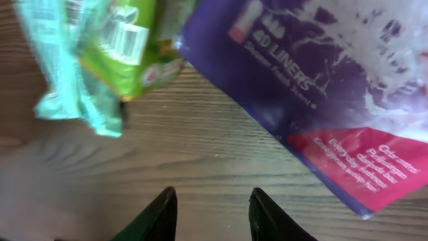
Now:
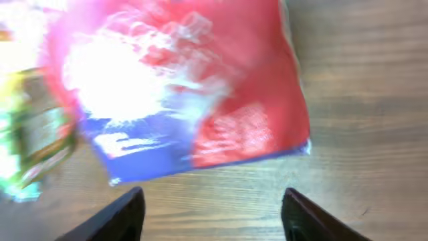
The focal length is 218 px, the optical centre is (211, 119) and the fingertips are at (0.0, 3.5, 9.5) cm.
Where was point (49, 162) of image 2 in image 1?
[164, 69]
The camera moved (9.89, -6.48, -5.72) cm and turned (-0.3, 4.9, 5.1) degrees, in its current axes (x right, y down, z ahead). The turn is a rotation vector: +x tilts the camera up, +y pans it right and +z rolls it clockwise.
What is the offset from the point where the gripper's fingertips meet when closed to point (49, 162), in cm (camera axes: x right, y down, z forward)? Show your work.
In image 1: (164, 69)
Lens distortion: small
Corrected for the turn = (164, 69) rotated by (0.3, -4.9, -5.1) degrees = (140, 72)
Disparity in x = 140 − 49 = 91 px
Pixels from centre = 140 − 211 = -71 px
Depth = (focal length × move right − pixels from centre × move ahead) ÷ disparity = (218 × 9.89 − (-71) × (-5.72)) ÷ 91 = (2156.02 − 406.12) ÷ 91 = 1749.9 ÷ 91 = 19.2 cm
Right of the camera ≈ -14.6 cm
Down from the camera ≈ 3.8 cm
Offset = (right, down, depth) − fingertips = (-14.6, 3.8, 19.2) − (0.0, 3.5, 9.5) = (-14.6, 0.3, 9.7) cm
Is that point where the fingertips would close? no
